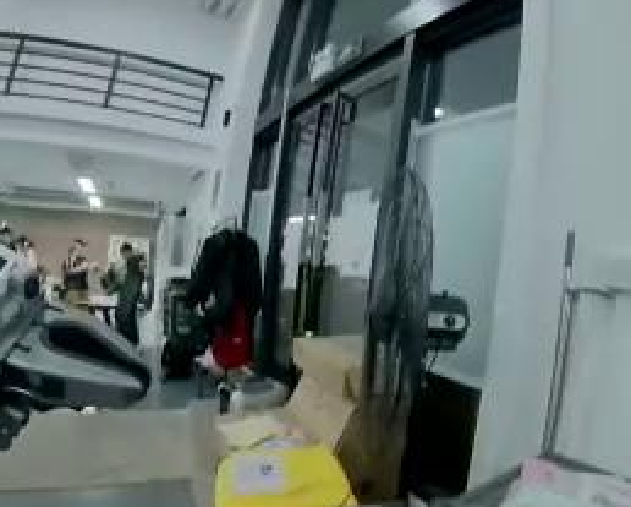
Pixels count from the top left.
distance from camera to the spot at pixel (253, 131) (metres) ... 4.18
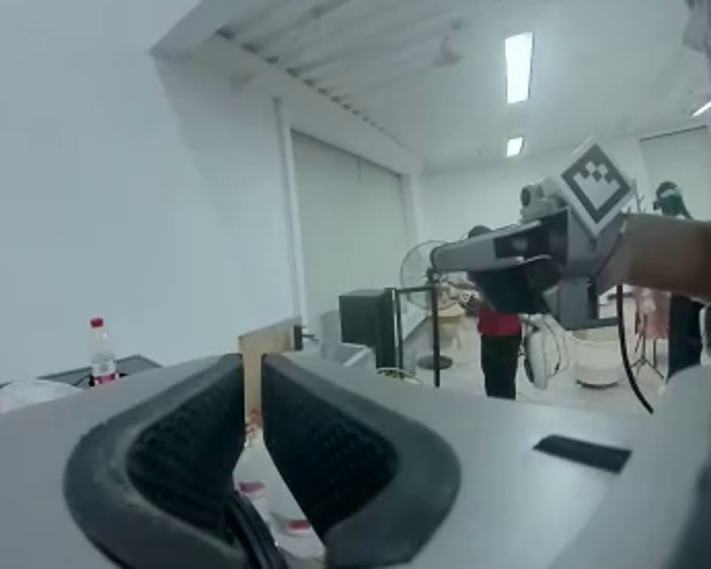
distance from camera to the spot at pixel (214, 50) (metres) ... 1.33
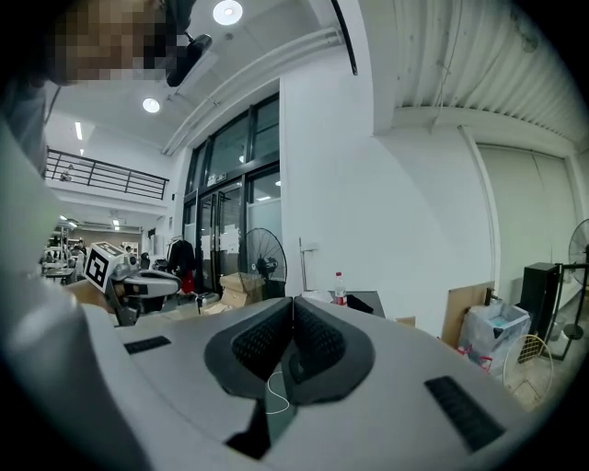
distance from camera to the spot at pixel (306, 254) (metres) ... 1.43
